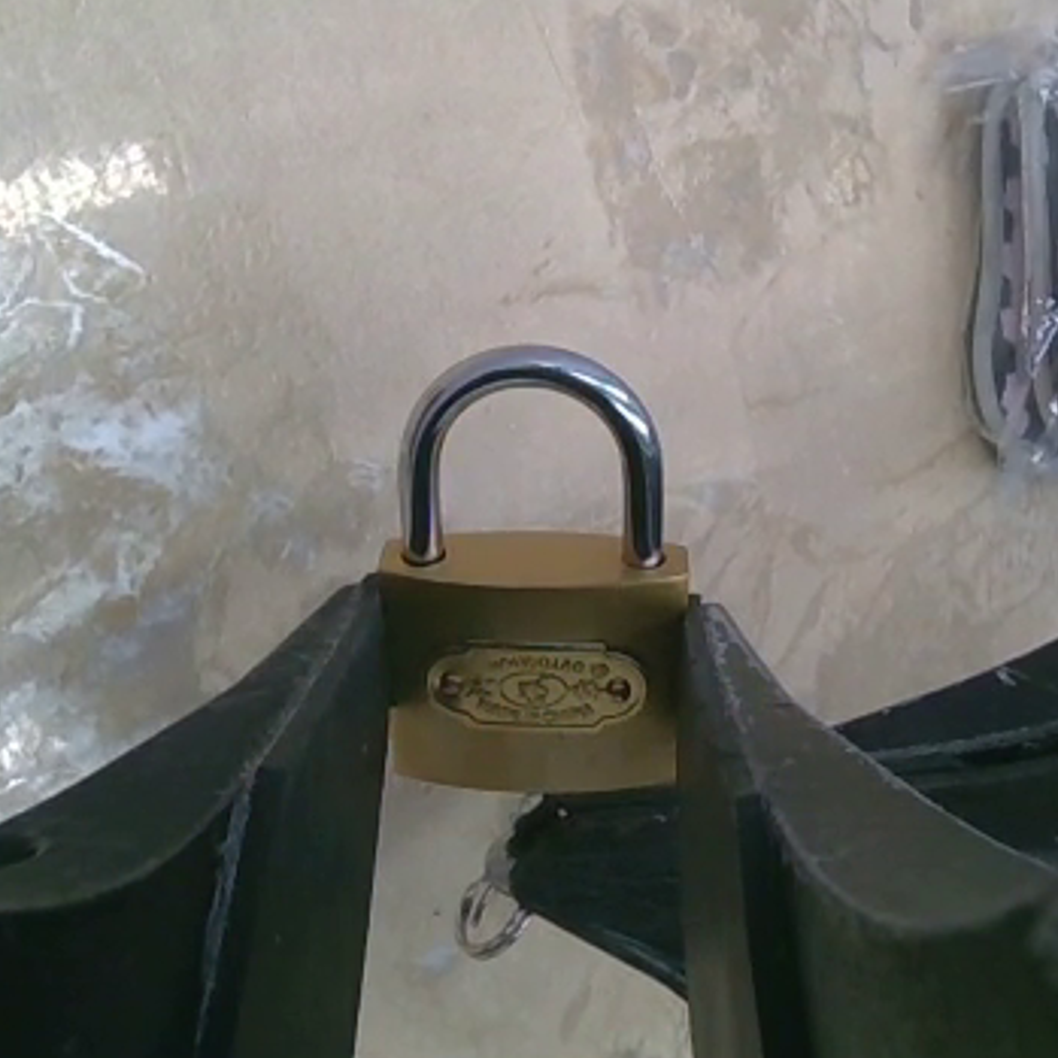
Printing this photo line by line beginning at the top, would the steel shackle start printing earlier than the brass padlock?
yes
After applying np.flipud to the image, which would appear higher, the steel shackle or the brass padlock?
the brass padlock
